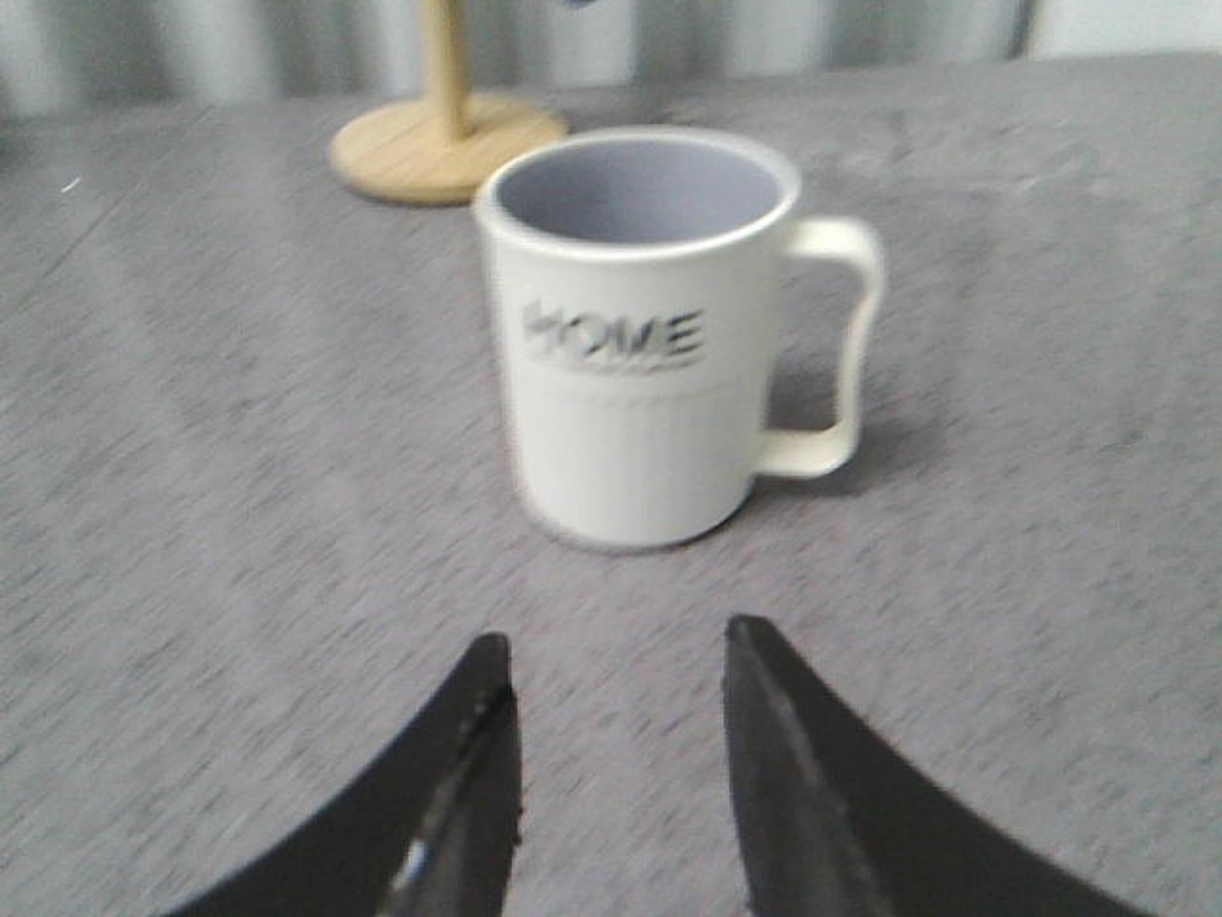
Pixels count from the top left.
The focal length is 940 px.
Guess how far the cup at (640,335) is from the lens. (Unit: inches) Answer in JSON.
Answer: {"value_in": 9.1}
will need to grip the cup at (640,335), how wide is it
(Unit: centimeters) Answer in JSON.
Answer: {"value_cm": 10.4}
